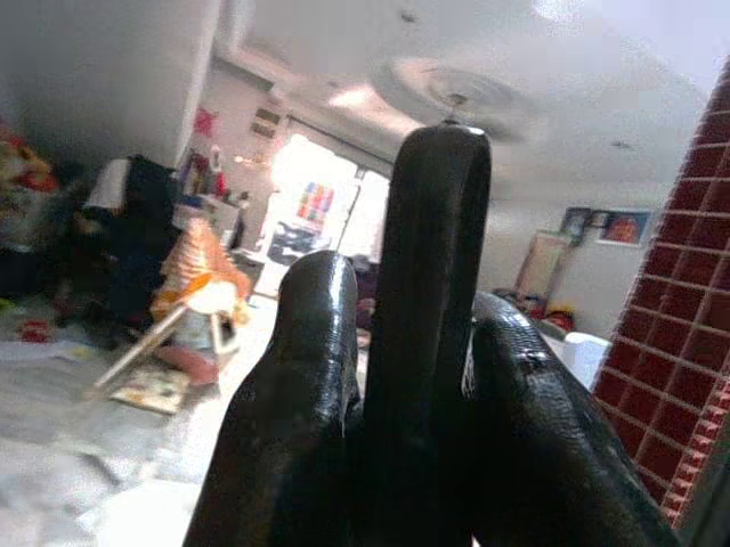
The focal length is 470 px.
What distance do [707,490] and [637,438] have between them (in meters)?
0.091

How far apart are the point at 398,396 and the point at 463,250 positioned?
0.022m

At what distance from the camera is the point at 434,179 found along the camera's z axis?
64mm

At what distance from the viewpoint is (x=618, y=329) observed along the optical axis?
2.357 feet

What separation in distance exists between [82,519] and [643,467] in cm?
139.9

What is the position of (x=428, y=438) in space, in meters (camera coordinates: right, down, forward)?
(0.009, 0.023, 0.064)

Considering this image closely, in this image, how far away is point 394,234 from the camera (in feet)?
0.220

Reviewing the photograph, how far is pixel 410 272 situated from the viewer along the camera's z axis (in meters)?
0.065

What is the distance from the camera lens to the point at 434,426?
2.53 inches

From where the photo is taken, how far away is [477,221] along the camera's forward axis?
6.6 cm

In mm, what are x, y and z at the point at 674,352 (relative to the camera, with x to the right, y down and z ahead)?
(425, 111, 632)

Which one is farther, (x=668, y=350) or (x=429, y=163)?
(x=668, y=350)

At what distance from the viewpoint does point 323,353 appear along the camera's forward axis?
6.6 centimetres

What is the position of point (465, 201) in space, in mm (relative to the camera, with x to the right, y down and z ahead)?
(14, -10, 64)

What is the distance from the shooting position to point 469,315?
0.065 m

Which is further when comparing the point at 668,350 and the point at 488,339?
the point at 668,350

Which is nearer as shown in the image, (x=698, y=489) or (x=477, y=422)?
(x=477, y=422)

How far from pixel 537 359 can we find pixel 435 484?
23 millimetres

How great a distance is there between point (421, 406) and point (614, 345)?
0.756 meters

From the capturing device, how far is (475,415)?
0.225ft

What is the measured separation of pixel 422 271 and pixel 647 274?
2.613ft
